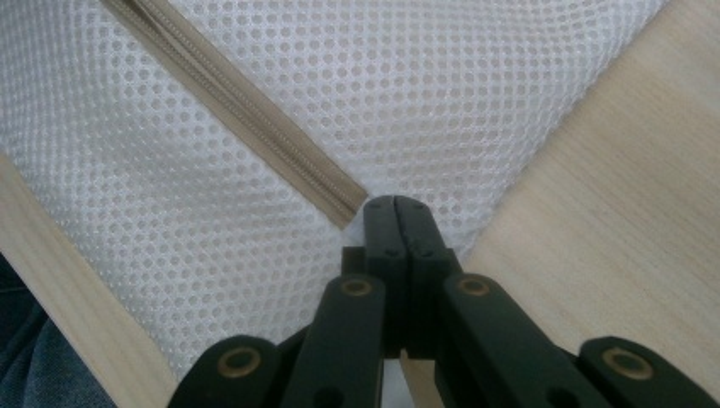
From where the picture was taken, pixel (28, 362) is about 17.9 centimeters away.
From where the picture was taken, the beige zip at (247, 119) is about 10.3 centimeters away.
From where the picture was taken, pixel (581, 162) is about 11.5 centimeters away.
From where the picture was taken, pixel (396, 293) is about 7.2 centimeters away.
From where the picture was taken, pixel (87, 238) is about 11.2 centimeters away.
